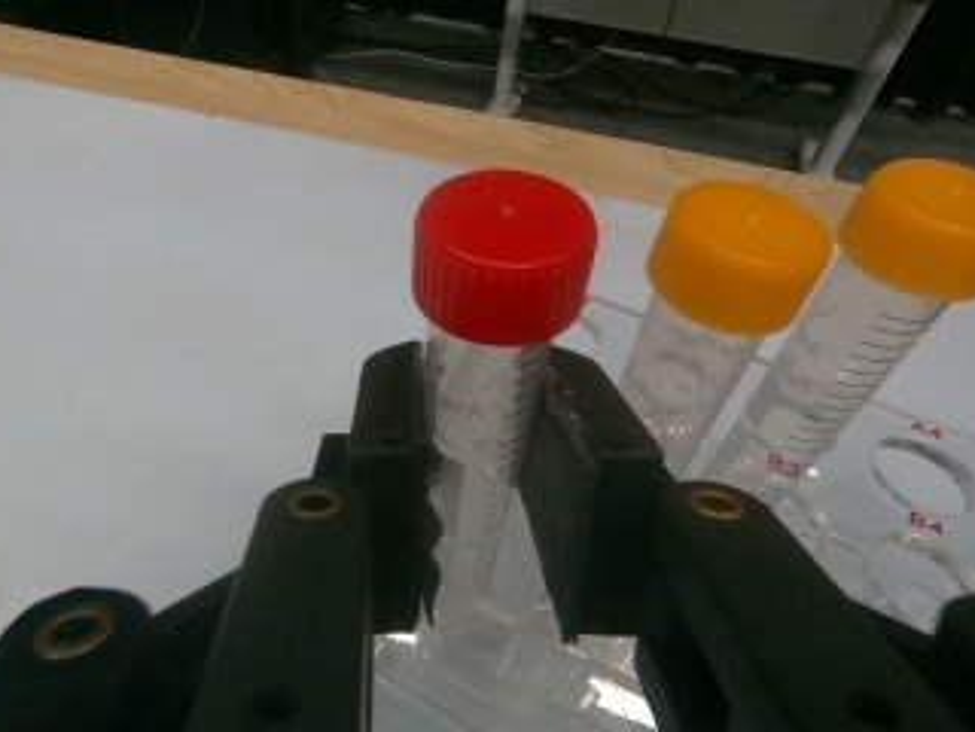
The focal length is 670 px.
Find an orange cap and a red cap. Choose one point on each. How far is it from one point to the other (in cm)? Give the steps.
Orange cap: at (741, 245), depth ≈ 8.1 cm
Red cap: at (504, 257), depth ≈ 6.4 cm
Gap in the image plane ≈ 3.2 cm
Depth gap = 8.1 − 6.4 = 1.7 cm
Straight-line distance = √(gap in the image plane² + depth gap²) = √(3.2² + 1.7²) = 3.6 cm
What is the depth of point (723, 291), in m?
0.082
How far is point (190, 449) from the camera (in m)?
0.202
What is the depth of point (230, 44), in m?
1.450
